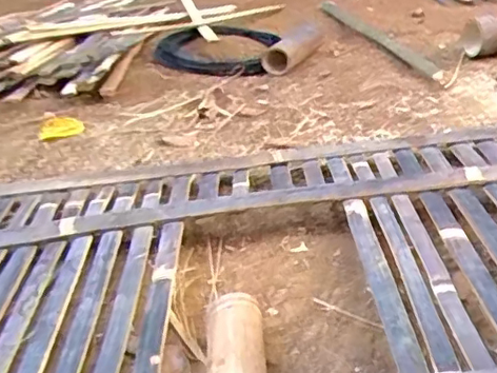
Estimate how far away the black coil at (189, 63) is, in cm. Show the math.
Endpoints: (159, 40), (280, 40)
Physical size ~ 30.3 cm
Size in the image = 280 - 159 = 121 px
Focal length ~ 630 px
Distance = focal length * physical size / size in the image = 630 * 30.3 / 121 = 157.8 cm
